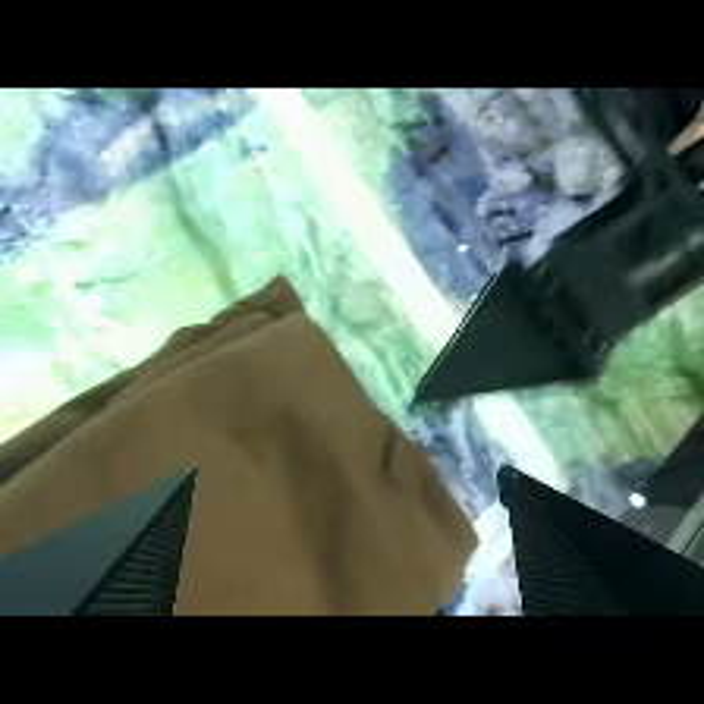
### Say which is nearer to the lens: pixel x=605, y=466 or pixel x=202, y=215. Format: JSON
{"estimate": "pixel x=202, y=215"}

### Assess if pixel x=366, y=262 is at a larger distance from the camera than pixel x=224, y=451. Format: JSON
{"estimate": true}

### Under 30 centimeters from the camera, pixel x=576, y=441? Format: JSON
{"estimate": false}

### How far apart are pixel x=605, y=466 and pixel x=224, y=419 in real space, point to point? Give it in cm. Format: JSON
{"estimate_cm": 24.0}

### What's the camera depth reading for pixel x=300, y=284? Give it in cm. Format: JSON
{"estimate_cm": 38.9}

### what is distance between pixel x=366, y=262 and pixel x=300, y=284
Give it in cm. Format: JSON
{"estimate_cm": 4.5}

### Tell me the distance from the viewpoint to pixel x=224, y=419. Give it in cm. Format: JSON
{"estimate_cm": 32.9}

